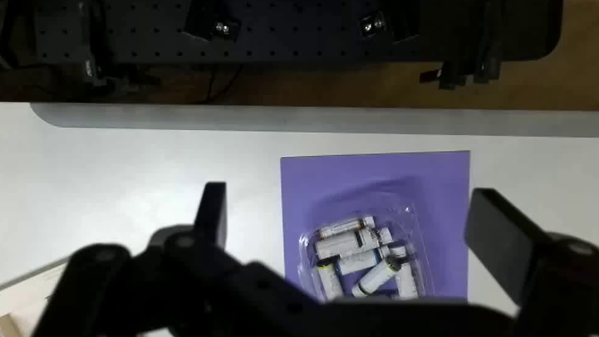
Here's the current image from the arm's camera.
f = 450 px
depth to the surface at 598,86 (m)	1.21
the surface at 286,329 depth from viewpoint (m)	0.08
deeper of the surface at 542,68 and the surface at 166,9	surface at 542,68
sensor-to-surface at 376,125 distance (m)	0.64
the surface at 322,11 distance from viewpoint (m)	0.58
